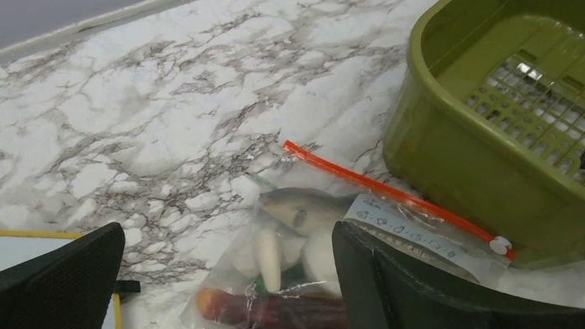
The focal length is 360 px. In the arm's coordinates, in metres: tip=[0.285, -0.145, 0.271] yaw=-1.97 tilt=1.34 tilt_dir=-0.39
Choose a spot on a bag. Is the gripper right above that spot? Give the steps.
Bag: pixel (265, 312)
Where the gripper would land: (243, 300)
Gap right in the image ≈ 0.018 m
Gap up in the image ≈ -0.012 m
Image right, in the arm's axes = (cos(yaw), sin(yaw)) = (cos(-1.97), sin(-1.97)) = (-0.389, -0.921)
Image up, in the arm's axes = (-sin(yaw), cos(yaw)) = (0.921, -0.389)
Move = gap right · image right + gap up · image up = 0.018 · (-0.389, -0.921) + (-0.012) · (0.921, -0.389) = (-0.018, -0.012) m
New position = tip + move = (0.285, -0.145) + (-0.018, -0.012) = (0.267, -0.157) m
Distance to move = √((-0.018)² + (-0.012)²) = 0.022 m
Lined up (within 0.02 m)? 0.022 ≥ 0.02, so no
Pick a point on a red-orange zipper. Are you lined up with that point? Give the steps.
Red-orange zipper: pixel (407, 200)
Where the gripper would land: (243, 300)
Gap right in the image ≈ 0.179 m
Gap up in the image ≈ 0.108 m
Image right, in the arm's axes = (cos(yaw), sin(yaw)) = (cos(-1.97), sin(-1.97)) = (-0.389, -0.921)
Image up, in the arm's axes = (-sin(yaw), cos(yaw)) = (0.921, -0.389)
Move = gap right · image right + gap up · image up = 0.179 · (-0.389, -0.921) + 0.108 · (0.921, -0.389) = (0.030, -0.207) m
New position = tip + move = (0.285, -0.145) + (0.030, -0.207) = (0.315, -0.352) m
Distance to move = √(0.030² + (-0.207)²) = 0.209 m
Lined up (within 0.02 m)? 0.209 ≥ 0.02, so no
